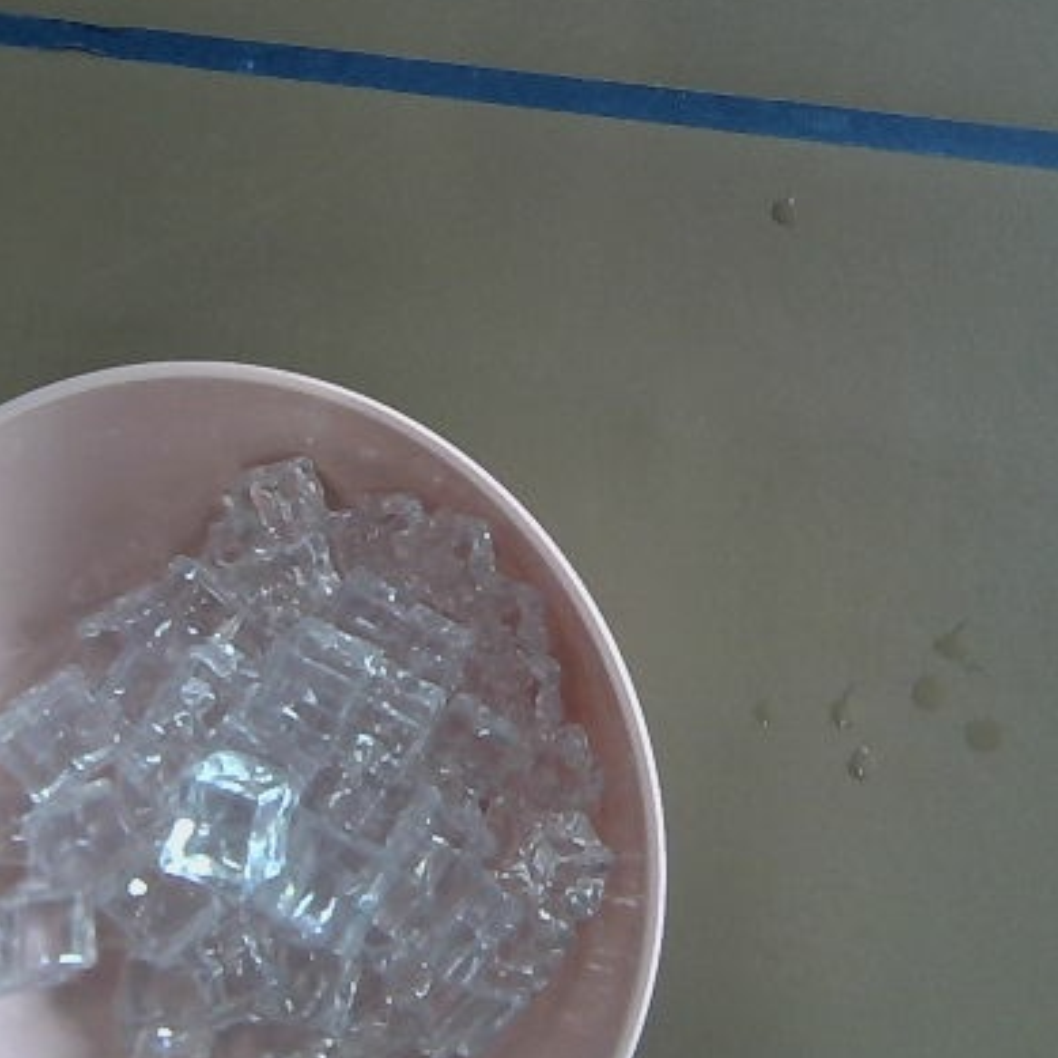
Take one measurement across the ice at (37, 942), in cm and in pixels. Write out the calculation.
True span ≈ 2.6 cm
Edge pixels: (28, 884), (45, 986)
Apparent span = √((45 − 28)² + (986 − 884)²) = 103 px
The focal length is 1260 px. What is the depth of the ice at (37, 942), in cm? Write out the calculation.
Distance from the camera = focal length × true span ÷ apparent span = 1260 × 2.6 ÷ 103 = 31.8 cm
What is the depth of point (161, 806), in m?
0.308
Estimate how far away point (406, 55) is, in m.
0.364
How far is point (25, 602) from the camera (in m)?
0.326
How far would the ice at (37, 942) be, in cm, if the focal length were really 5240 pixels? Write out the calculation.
Distance from the camera = focal length × true span ÷ apparent span = 5240 × 2.6 ÷ 103 = 132.3 cm
